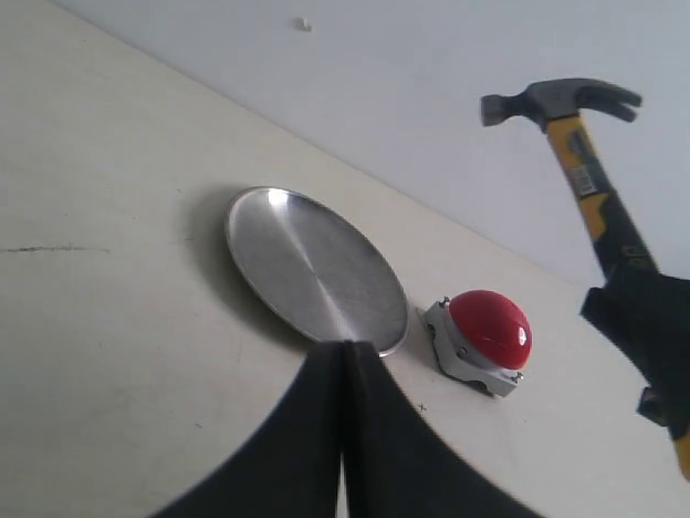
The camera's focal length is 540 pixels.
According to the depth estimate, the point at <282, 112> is 26.9 inches from the camera.
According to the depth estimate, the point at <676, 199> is 33.5 inches from the camera.
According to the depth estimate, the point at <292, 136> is 27.2 inches from the camera.
